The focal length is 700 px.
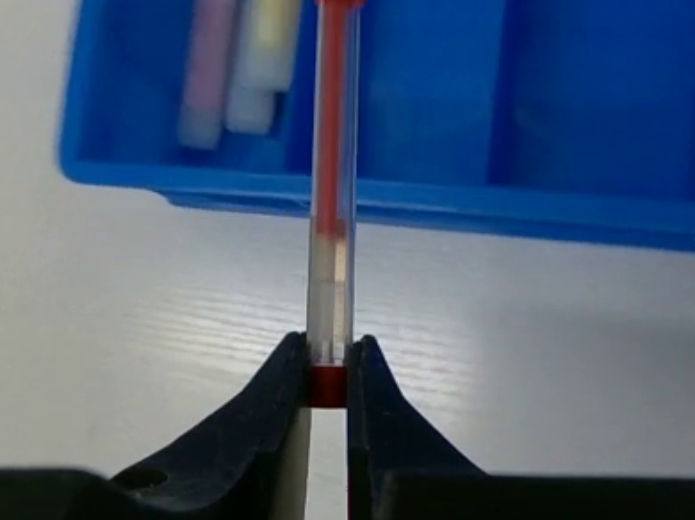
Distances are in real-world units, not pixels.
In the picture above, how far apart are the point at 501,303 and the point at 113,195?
215mm

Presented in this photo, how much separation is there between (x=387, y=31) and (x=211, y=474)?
0.988 ft

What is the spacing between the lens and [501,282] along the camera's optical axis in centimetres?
32.3

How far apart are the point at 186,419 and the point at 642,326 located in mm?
224

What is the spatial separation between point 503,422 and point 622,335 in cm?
6.6

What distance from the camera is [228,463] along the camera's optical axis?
0.082m

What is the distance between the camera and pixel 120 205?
380 millimetres

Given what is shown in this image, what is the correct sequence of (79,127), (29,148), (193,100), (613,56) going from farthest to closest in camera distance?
(29,148) → (193,100) → (613,56) → (79,127)

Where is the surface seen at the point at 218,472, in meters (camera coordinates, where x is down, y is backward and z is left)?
(0.024, -0.078, 0.014)

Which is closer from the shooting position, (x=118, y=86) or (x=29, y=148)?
(x=118, y=86)

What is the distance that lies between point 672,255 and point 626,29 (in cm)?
10.5

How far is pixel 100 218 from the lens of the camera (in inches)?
15.06

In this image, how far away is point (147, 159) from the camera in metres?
0.332

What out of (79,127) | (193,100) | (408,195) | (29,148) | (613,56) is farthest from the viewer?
(29,148)

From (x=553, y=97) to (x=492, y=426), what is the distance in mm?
154

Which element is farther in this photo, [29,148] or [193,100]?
[29,148]

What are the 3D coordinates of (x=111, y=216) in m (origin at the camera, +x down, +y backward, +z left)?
(-0.024, -0.381, 0.128)

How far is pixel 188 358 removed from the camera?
36.0 centimetres

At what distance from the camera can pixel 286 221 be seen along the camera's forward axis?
35.4 centimetres

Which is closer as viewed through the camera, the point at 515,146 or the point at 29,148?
the point at 515,146

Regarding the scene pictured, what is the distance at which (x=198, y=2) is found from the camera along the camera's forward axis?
1.160ft

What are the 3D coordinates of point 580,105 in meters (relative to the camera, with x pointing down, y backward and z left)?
(-0.070, -0.317, -0.106)

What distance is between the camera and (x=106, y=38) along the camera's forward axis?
296 millimetres
